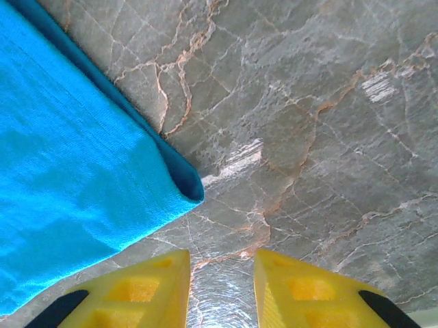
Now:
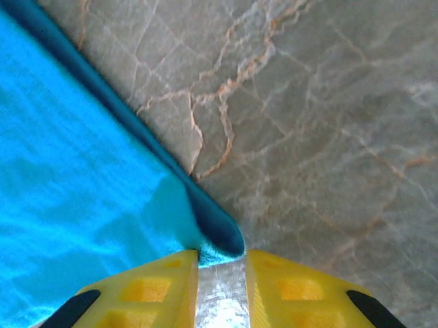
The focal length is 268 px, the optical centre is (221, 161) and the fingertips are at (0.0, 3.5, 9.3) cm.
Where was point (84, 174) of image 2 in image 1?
[70, 140]
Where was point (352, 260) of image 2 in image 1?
[294, 197]
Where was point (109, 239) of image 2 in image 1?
[91, 203]
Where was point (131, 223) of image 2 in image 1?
[110, 185]
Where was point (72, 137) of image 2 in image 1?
[59, 107]
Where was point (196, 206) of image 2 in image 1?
[166, 162]
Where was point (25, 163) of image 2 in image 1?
[16, 135]
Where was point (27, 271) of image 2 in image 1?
[14, 248]
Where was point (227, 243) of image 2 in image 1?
[191, 191]
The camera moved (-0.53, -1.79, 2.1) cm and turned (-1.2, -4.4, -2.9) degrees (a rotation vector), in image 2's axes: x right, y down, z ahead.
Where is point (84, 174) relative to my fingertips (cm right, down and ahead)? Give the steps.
In image 1: (70, 140)
Lens distortion: small
Corrected for the turn = (70, 140) rotated by (1.2, 4.4, 2.9) degrees = (97, 128)
Disparity in y = 128 - 174 = -46 px
Pixels from centre = 128 - 161 = -33 px
Depth = (focal length * move down - pixels from centre * move ahead) / disparity = (268 * (-1.79) - (-33) * 2.1) / (-46) = (-479.72 - (-69.3)) / (-46) = -410.42 / (-46) = 8.9 cm
Right of the camera = (x - centre x) * depth / focal length = (84 - 221) * 8.9 / 268 = -4.5 cm
Down from the camera = (y - centre y) * depth / focal length = (174 - 161) * 8.9 / 268 = 0.4 cm
Offset = (right, down, depth) - fingertips = (-4.5, 0.4, 8.9) - (0.0, 3.5, 9.3) = (-4.5, -3.1, -0.4) cm
Between the fingers? no
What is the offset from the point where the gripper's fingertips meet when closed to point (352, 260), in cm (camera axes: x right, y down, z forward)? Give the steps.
In image 1: (294, 197)
Lens distortion: small
Corrected for the turn = (294, 197) rotated by (1.2, 4.4, 2.9) degrees = (315, 196)
Disparity in y = 196 - 260 = -64 px
Pixels from centre = 196 - 161 = 35 px
Depth = (focal length * move down - pixels from centre * move ahead) / disparity = (268 * (-1.79) - 35 * 2.1) / (-64) = (-479.72 - 73.5) / (-64) = -553.22 / (-64) = 8.6 cm
Right of the camera = (x - centre x) * depth / focal length = (352 - 221) * 8.6 / 268 = 4.2 cm
Down from the camera = (y - centre y) * depth / focal length = (260 - 161) * 8.6 / 268 = 3.2 cm
Offset = (right, down, depth) - fingertips = (4.2, 3.2, 8.6) - (0.0, 3.5, 9.3) = (4.2, -0.3, -0.7) cm
Between the fingers? maybe
